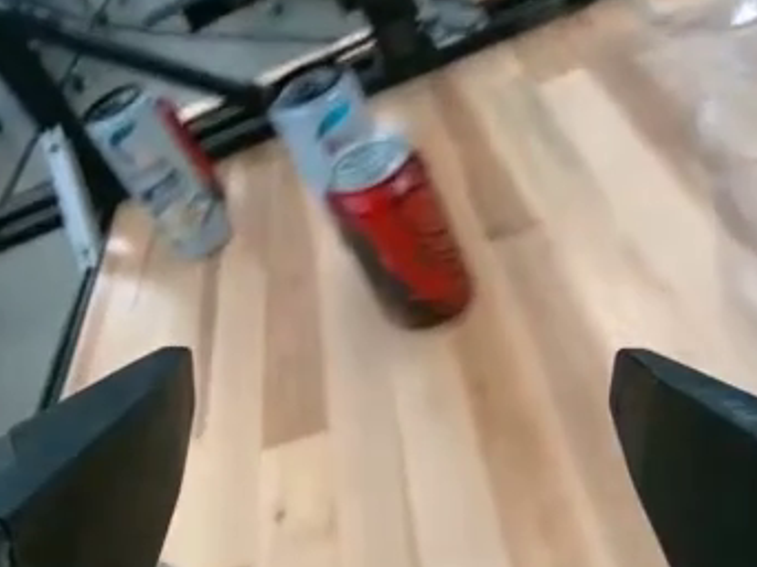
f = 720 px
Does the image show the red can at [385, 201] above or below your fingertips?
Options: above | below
above
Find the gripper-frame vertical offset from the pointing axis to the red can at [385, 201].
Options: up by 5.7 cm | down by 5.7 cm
down by 5.7 cm
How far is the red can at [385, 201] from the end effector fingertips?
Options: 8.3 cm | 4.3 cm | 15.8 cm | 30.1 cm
30.1 cm
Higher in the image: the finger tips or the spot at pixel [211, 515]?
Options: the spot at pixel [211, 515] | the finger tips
the finger tips
